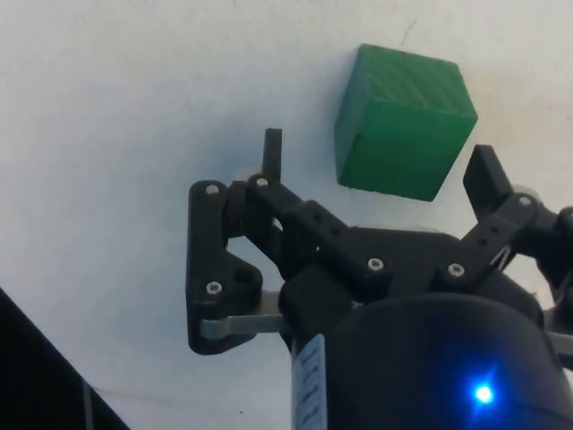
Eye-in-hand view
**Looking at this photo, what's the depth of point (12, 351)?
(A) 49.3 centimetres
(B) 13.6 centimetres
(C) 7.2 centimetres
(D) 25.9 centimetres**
(A) 49.3 centimetres

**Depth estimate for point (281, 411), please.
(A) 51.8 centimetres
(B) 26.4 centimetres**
(A) 51.8 centimetres

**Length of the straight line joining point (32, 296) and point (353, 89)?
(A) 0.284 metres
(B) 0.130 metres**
(A) 0.284 metres

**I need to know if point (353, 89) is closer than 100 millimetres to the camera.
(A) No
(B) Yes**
(A) No

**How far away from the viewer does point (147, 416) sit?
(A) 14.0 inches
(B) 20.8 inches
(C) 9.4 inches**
(B) 20.8 inches

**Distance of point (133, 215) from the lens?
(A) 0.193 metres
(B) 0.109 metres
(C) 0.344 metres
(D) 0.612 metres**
(C) 0.344 metres

